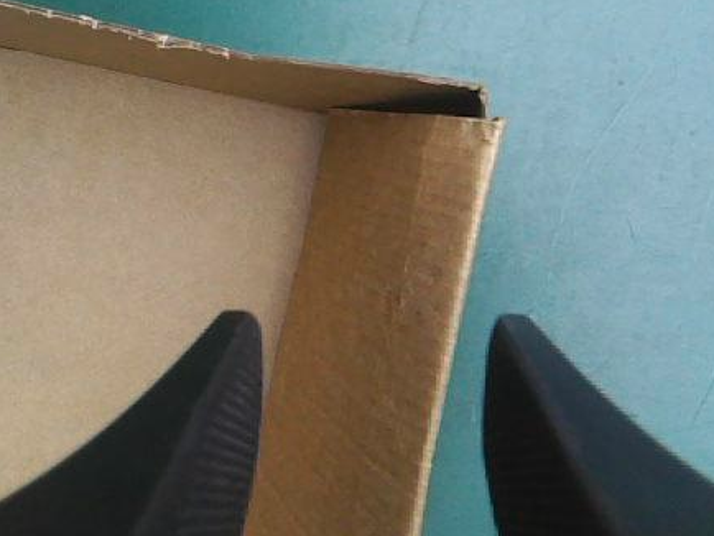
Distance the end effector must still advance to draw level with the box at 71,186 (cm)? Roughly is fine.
about 17 cm
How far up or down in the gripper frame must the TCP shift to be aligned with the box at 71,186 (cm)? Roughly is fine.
4 cm down
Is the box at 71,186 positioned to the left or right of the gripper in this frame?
left
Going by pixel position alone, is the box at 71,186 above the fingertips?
yes
